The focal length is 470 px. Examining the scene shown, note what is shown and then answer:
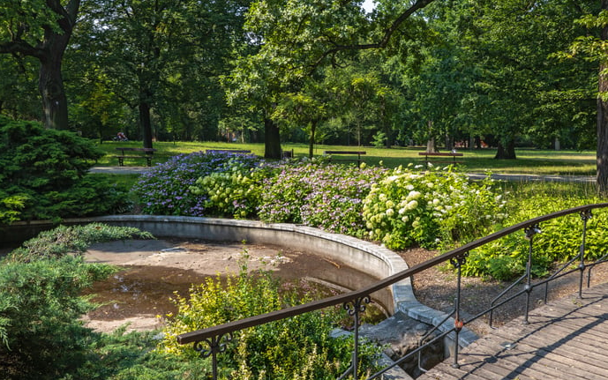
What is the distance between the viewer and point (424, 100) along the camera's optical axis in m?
29.8

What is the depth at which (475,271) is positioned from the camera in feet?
23.2

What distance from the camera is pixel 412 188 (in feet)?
30.2

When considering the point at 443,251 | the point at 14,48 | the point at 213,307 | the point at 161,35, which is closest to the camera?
the point at 213,307

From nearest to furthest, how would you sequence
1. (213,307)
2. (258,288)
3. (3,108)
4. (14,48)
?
(213,307) < (258,288) < (14,48) < (3,108)

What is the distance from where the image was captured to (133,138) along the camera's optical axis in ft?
198

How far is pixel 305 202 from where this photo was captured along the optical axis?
36.8 ft

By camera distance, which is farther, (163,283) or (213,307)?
(163,283)

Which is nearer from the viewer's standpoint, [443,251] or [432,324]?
[432,324]

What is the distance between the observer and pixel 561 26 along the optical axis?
16.8 m

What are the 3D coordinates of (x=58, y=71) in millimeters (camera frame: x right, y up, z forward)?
(-9249, 4479, 18659)

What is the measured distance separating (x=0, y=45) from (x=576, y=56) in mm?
19984

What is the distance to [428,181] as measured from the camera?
9.48 m

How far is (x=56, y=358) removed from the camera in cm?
286

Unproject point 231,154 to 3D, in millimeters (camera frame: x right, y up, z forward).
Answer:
(-2168, 1069, 14441)

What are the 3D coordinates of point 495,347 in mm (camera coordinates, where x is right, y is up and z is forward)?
(1785, -1472, 4172)

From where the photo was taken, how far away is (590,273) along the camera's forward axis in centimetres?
651

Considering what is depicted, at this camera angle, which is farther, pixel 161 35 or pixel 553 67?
pixel 161 35

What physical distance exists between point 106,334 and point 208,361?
3.02ft

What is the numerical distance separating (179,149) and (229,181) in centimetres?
2565

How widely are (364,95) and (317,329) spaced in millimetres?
17248

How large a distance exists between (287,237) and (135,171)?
42.1ft

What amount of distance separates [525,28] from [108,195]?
638 inches
